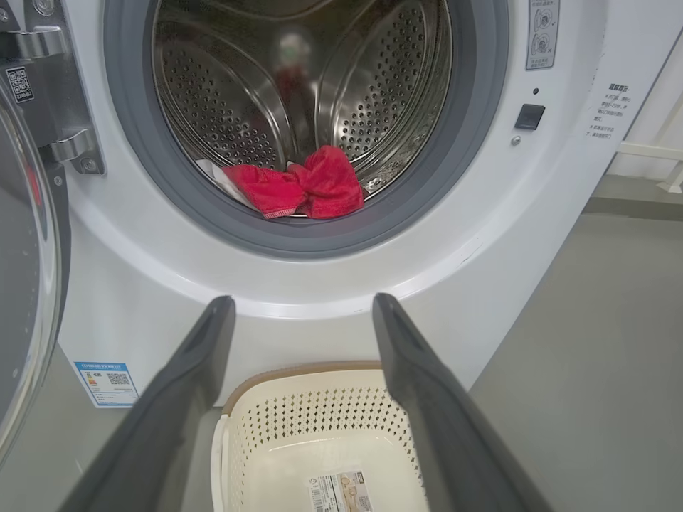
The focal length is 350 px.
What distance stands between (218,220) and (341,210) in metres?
0.15

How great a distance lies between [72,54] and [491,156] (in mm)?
376

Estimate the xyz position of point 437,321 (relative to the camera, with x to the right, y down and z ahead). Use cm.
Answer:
(12.3, 8.5, 46.1)

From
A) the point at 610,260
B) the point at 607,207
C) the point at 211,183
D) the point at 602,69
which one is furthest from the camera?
the point at 607,207

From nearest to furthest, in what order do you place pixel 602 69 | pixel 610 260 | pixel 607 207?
1. pixel 602 69
2. pixel 610 260
3. pixel 607 207

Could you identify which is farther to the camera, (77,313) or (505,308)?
(505,308)

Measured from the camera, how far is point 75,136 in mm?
267

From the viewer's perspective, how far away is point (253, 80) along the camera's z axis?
0.60m

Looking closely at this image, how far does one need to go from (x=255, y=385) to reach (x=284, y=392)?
50 mm

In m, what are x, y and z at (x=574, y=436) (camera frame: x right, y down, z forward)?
(0.394, 0.306, 0.604)

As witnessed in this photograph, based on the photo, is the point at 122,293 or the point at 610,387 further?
the point at 610,387

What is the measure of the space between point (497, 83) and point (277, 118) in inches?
16.25

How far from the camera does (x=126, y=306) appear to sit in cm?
37.1

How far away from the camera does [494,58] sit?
12.02 inches

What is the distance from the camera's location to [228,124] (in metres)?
0.61

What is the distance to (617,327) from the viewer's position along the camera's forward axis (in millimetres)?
863

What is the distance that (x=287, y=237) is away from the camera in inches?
15.02

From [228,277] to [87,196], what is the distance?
163 mm

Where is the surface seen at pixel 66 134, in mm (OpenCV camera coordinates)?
(-226, -101, 263)

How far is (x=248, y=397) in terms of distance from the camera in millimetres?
430

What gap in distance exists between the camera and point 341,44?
1.922ft

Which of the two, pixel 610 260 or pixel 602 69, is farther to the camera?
pixel 610 260

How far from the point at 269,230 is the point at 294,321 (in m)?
0.12
